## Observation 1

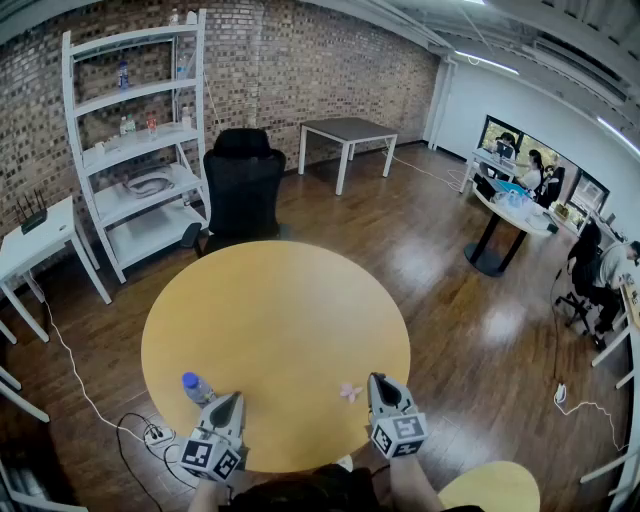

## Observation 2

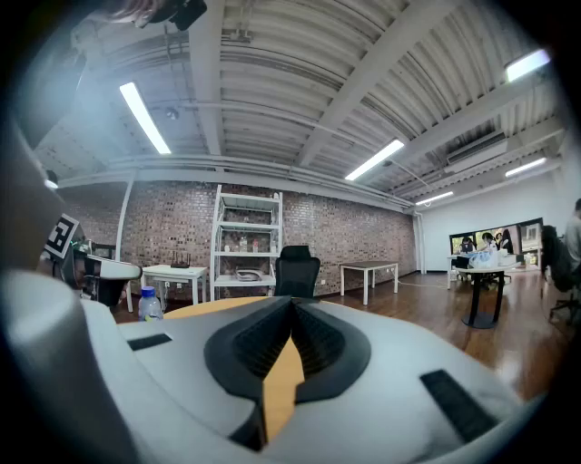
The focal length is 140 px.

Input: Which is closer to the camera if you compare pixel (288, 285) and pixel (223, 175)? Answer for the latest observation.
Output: Pixel (288, 285) is closer to the camera.
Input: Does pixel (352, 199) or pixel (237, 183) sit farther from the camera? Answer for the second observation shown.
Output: Looks like pixel (352, 199).
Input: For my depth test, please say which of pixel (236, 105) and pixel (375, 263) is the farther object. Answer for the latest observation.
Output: Pixel (375, 263) is more distant.
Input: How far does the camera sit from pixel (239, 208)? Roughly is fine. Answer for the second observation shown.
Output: Pixel (239, 208) sits about 2.4 m away.
